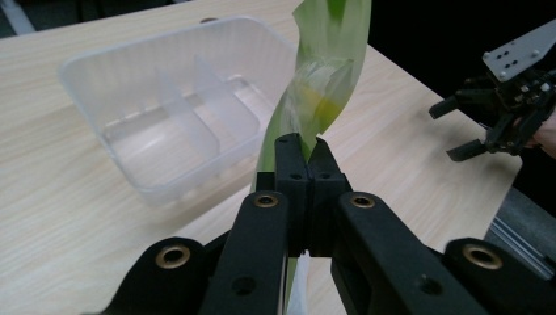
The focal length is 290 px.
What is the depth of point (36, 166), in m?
0.292
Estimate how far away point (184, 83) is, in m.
0.371
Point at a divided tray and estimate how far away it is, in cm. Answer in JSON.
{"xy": [163, 112], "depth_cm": 36.4}
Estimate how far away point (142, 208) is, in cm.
29.1
